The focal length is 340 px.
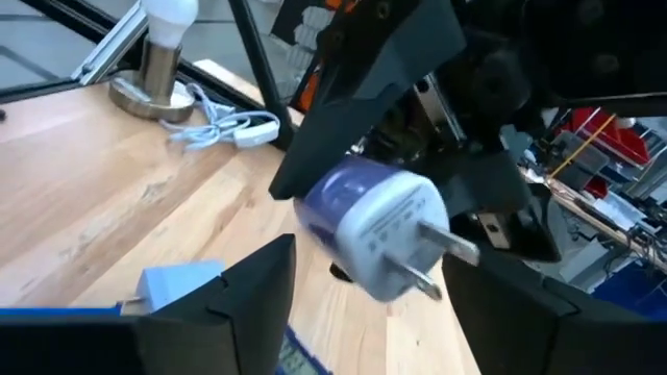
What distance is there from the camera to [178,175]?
1.157 ft

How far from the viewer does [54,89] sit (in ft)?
1.179

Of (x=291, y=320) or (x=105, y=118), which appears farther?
(x=105, y=118)

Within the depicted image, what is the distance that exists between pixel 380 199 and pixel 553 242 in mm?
110

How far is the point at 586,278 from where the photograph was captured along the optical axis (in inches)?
103.79

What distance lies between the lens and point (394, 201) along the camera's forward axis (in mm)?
80

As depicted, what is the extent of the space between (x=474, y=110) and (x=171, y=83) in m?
0.397

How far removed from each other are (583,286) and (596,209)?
0.758 meters

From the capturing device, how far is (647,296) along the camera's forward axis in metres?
2.442

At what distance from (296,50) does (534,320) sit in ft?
9.218

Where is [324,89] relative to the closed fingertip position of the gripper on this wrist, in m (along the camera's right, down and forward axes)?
(-0.014, -0.053, 0.007)

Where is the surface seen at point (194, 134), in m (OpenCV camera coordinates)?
(-0.169, -0.065, 0.402)

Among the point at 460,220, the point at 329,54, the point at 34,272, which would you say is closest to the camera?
the point at 329,54

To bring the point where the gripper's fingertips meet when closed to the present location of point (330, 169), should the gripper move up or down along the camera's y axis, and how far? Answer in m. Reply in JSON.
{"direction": "up", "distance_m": 0.024}

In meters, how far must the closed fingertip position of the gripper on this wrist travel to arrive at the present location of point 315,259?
0.258

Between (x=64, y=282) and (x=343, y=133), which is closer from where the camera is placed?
(x=343, y=133)

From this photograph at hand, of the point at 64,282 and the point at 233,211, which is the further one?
the point at 233,211

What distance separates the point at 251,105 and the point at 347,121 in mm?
469

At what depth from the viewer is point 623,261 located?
7.930 ft

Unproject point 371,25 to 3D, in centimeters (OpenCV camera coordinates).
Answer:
(1.3, -5.7, 11.7)

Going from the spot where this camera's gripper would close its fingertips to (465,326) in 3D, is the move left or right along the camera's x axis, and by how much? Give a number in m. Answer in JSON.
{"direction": "right", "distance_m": 0.024}

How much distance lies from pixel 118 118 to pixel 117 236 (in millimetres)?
180

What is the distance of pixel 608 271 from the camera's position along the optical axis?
2510 mm

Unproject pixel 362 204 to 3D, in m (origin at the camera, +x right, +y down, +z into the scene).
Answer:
(0.006, 0.004, 0.080)

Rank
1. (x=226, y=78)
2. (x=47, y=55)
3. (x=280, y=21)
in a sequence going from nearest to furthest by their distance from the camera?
(x=226, y=78)
(x=47, y=55)
(x=280, y=21)

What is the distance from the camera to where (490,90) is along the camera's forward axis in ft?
0.435

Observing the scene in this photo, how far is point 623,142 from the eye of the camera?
4272 millimetres
